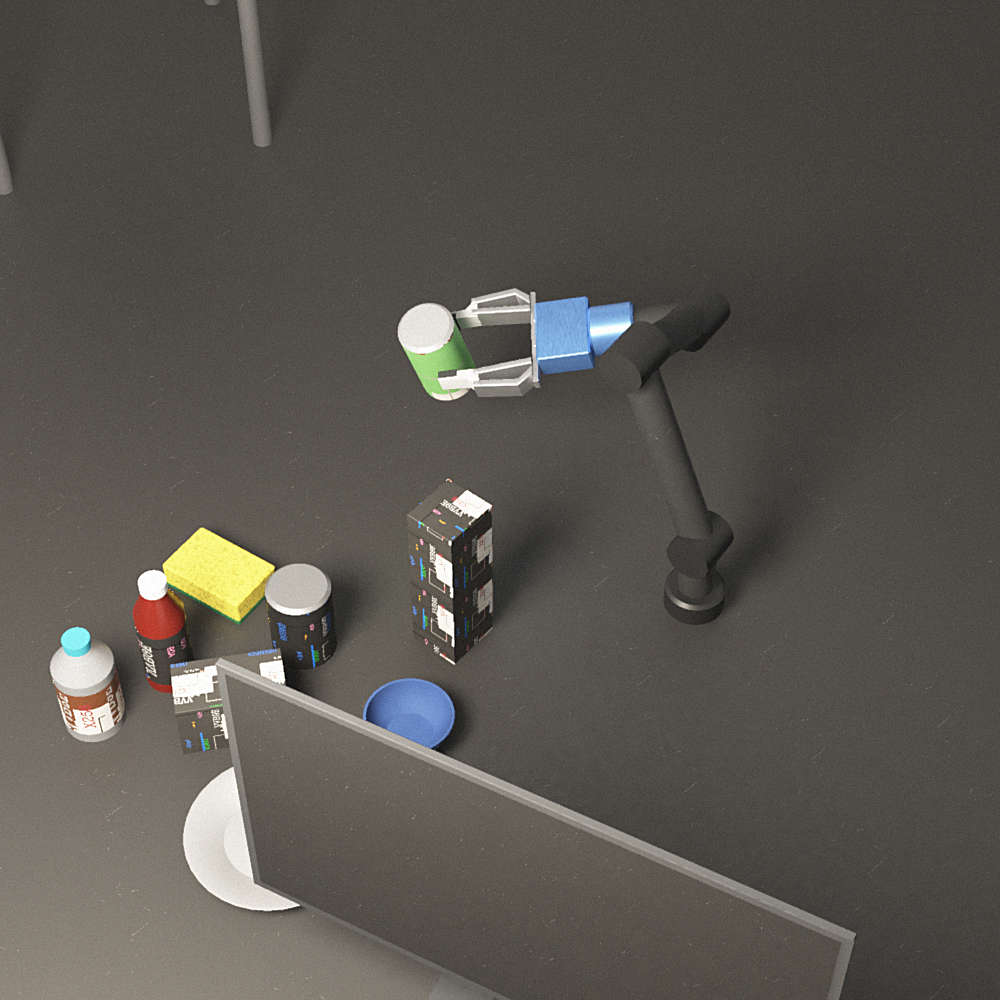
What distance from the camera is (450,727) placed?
214.8 cm

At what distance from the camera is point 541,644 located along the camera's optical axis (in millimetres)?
2272

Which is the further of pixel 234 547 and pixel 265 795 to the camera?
pixel 234 547

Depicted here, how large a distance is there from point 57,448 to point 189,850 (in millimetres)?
642

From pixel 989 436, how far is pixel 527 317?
0.638m

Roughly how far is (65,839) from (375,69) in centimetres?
140.6

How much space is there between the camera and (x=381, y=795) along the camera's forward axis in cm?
166.8

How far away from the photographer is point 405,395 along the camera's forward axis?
2.545m

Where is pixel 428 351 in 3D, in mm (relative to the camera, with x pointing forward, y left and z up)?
(2229, 81, 168)

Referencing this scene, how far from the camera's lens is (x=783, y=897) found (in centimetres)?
204.8

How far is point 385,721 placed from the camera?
2190mm

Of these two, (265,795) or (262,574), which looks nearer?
(265,795)

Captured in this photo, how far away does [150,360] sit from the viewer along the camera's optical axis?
2.589 meters

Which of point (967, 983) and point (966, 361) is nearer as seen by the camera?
point (967, 983)

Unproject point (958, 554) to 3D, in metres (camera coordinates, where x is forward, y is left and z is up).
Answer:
(2.363, -0.551, -0.066)

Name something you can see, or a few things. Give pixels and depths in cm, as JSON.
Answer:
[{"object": "bowl", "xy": [412, 711], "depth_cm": 220.1}]

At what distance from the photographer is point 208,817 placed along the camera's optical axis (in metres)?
2.101

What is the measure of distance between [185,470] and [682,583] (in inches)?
25.45
